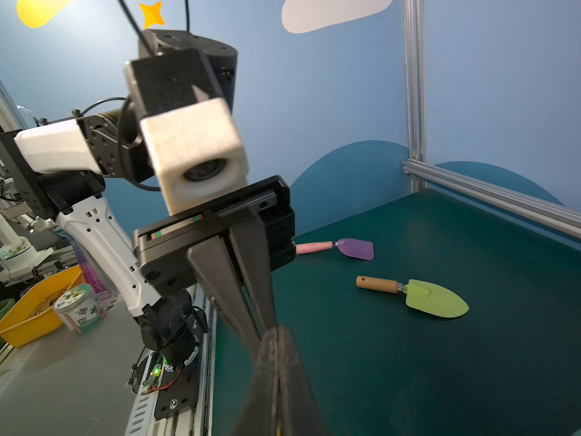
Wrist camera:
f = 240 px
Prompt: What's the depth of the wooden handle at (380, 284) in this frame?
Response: 517 mm

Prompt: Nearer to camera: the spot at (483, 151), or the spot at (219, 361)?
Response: the spot at (219, 361)

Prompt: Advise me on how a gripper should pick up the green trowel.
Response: Close the fingers around the middle of its handle, across its length, and lift it gently while keeping it level.

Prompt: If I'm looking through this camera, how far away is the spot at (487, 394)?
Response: 354 mm

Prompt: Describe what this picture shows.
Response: A robot arm with a black and white gripper reaches over a dark green surface holding a small green trowel and a purple spatula-like tool, with a blue painted wall behind and a yellow basket off to the left.

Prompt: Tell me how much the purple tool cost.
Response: I can't tell its price from the photo.

